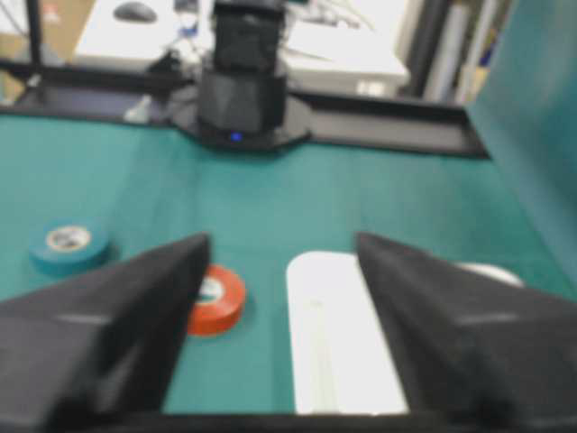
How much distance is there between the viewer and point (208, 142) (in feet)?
2.534

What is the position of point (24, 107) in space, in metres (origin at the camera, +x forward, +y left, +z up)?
(0.802, 0.356, 0.161)

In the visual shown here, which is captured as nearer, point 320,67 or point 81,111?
point 81,111

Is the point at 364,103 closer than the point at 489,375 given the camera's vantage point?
No

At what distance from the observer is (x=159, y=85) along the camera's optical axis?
0.934 meters

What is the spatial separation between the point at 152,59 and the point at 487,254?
82.8 centimetres

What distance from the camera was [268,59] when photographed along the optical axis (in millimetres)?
776

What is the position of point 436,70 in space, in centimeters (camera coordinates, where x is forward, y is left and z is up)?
(317.4, -82.3, 83.6)

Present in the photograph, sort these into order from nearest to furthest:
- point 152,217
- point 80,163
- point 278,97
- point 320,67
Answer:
point 152,217
point 80,163
point 278,97
point 320,67

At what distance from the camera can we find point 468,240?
2.216ft

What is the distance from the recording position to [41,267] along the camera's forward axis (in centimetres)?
53.6

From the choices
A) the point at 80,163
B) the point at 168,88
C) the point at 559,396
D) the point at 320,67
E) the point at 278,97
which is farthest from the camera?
the point at 320,67

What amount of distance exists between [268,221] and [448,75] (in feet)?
9.117

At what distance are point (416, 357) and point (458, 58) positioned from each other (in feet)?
10.797

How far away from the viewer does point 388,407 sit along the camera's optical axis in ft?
0.375

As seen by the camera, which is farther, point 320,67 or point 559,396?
point 320,67

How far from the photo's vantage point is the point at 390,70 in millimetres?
1382

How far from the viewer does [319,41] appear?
151.1cm

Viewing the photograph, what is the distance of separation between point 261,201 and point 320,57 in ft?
2.652

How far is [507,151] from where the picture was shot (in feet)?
2.743

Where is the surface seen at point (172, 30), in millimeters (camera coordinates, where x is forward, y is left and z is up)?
(1362, 261, 453)

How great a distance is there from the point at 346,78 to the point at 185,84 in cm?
52.2

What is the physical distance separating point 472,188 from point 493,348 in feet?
2.432
